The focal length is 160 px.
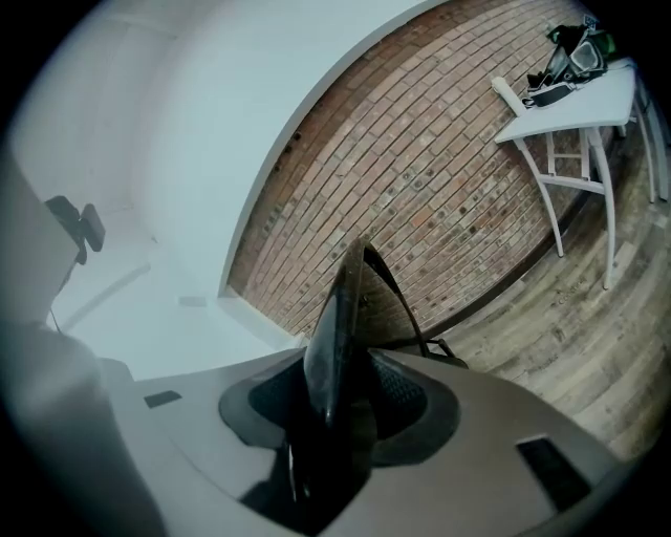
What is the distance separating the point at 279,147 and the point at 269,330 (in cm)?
125.9

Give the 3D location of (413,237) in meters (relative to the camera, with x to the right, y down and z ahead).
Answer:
(0.355, -0.165, 0.704)

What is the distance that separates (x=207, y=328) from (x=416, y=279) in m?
1.458

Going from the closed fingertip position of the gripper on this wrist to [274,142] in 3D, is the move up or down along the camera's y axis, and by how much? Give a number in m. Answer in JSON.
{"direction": "up", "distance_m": 0.575}

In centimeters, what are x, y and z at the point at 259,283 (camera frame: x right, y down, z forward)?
(-58.5, 8.5, 108.4)

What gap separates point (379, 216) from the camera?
2.292 feet

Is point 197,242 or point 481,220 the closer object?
point 481,220

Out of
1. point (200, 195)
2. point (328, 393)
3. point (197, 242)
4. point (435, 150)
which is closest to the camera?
point (328, 393)

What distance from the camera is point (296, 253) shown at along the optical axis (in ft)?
2.927

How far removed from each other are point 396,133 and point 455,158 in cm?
27.3

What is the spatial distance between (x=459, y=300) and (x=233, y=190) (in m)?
1.362

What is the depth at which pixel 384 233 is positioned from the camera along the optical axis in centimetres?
73.0

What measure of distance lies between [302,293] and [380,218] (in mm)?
668

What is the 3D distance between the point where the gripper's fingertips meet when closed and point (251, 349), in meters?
1.275

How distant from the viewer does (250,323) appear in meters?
1.149

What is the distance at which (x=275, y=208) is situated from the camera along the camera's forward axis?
2.579 ft

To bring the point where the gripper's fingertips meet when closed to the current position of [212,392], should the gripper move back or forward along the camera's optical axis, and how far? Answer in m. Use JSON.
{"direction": "back", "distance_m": 0.063}

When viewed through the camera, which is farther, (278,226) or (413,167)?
(278,226)

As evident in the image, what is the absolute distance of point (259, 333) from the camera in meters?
1.152

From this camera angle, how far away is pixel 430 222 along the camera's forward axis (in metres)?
0.654

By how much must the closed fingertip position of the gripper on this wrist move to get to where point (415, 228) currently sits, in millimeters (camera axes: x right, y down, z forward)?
(365, -259, 577)

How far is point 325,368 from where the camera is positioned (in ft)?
0.260

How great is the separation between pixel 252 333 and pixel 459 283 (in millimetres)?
1472

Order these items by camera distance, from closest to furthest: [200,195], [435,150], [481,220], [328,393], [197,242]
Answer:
1. [328,393]
2. [435,150]
3. [481,220]
4. [200,195]
5. [197,242]

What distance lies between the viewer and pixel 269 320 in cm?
126.6

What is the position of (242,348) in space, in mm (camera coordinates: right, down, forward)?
(-729, 579, 1016)

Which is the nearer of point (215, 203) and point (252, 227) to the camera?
point (215, 203)
